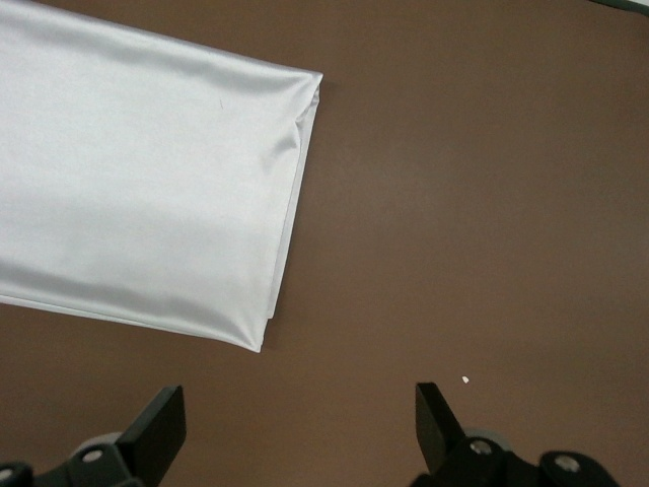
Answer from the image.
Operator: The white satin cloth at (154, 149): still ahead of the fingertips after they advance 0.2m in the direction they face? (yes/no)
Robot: Yes
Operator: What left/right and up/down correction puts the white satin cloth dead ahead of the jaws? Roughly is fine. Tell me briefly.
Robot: 0.19m to the left and 0.14m up, roughly.
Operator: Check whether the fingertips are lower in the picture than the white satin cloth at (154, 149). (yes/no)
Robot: Yes.
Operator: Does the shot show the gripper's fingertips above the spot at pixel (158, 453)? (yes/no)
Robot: Yes.
